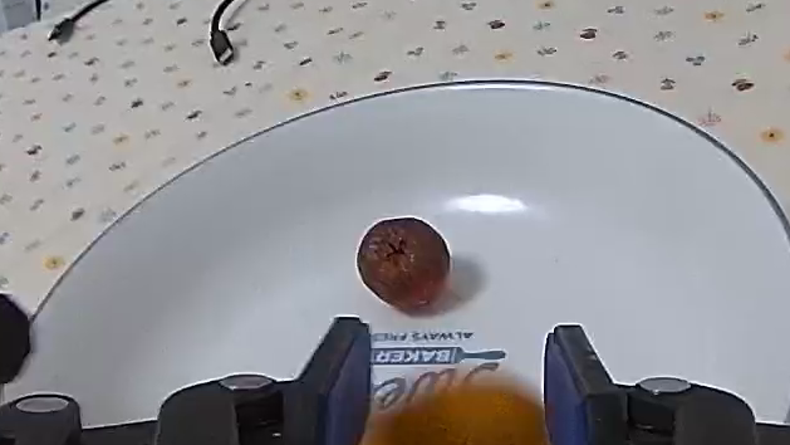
Prompt: Of the two upright gridlines in a rule-of-thirds overlay, which one, right or left, is closer to the white plate at [606, 215]?
Response: right

Prompt: To move the white plate at [606, 215] off the picture by the shortest route, should it be slid left or right?
Response: right

